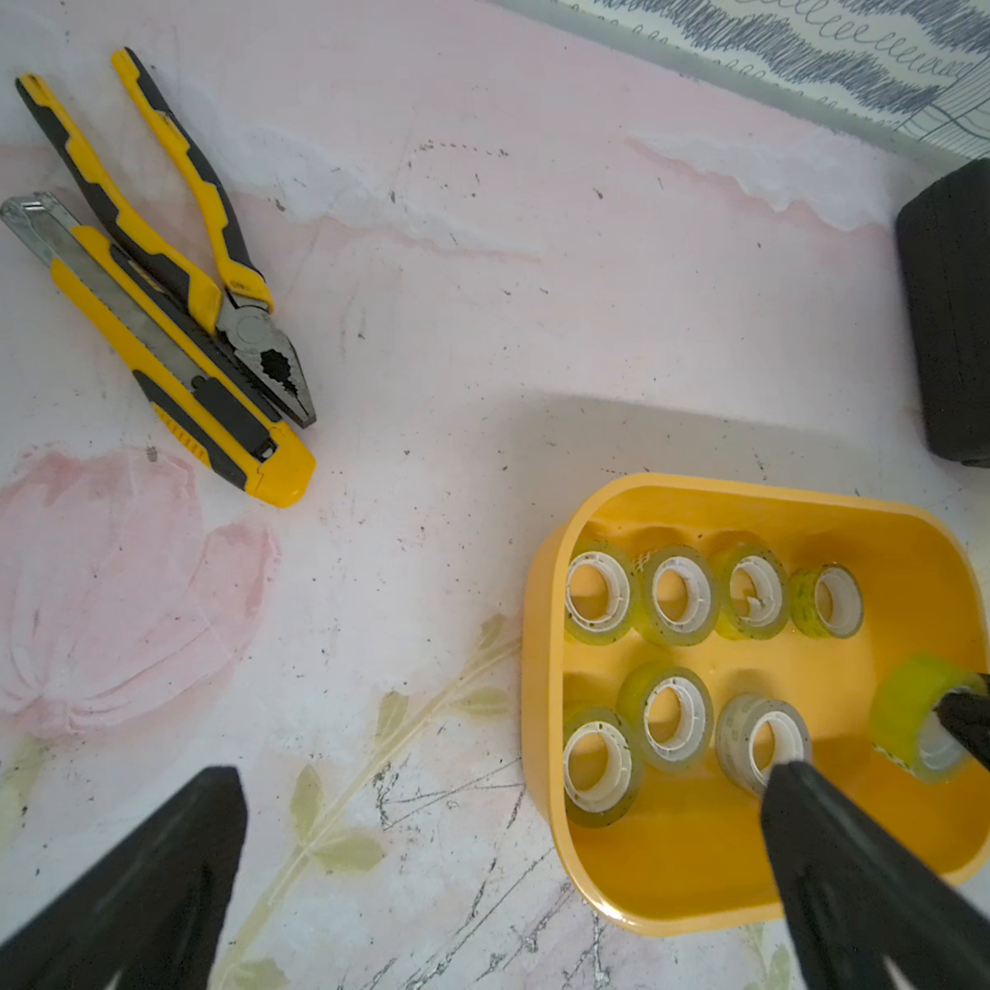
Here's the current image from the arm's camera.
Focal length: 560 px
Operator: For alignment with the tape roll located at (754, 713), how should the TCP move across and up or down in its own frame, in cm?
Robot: It's 12.9 cm right and 14.2 cm down.
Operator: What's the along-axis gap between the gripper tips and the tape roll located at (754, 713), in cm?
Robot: 14.4 cm more.
